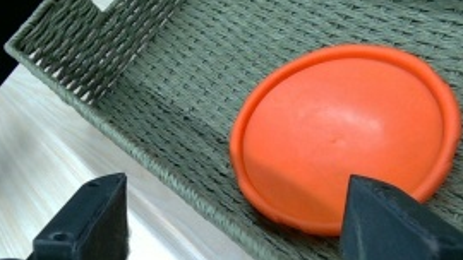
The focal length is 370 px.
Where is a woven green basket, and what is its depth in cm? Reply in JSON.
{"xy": [155, 64], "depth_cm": 40.3}
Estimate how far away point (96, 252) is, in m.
0.077
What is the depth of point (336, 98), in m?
0.275
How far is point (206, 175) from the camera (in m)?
0.316
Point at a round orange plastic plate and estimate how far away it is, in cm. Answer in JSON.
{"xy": [352, 113], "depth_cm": 26.6}
